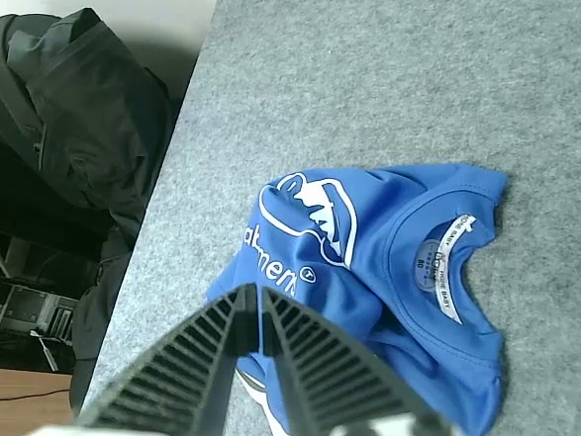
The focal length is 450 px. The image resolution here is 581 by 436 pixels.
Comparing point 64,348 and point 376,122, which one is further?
point 64,348

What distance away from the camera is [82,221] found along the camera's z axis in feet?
3.67

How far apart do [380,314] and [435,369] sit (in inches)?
1.91

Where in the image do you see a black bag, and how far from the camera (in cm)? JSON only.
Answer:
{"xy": [67, 110], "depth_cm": 52.3}

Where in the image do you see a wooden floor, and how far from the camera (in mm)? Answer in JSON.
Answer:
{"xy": [9, 432], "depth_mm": 1145}

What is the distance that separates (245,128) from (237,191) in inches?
2.96

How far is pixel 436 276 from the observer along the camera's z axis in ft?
1.07

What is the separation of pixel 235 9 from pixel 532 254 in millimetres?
454

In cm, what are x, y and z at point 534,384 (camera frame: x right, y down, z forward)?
(15.2, 10.3, 28.0)

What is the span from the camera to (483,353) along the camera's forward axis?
0.950 ft

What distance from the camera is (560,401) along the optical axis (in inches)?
10.66

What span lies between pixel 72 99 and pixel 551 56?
476mm

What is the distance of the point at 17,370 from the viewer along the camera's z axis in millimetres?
1295

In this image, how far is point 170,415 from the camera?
8.3 cm

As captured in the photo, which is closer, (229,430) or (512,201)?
(512,201)

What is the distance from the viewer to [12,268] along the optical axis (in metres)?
1.77

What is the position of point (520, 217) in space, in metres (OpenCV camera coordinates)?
(0.161, -0.001, 0.318)

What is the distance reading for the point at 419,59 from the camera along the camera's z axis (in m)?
0.41

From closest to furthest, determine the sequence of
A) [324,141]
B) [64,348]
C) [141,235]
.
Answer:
[324,141]
[141,235]
[64,348]
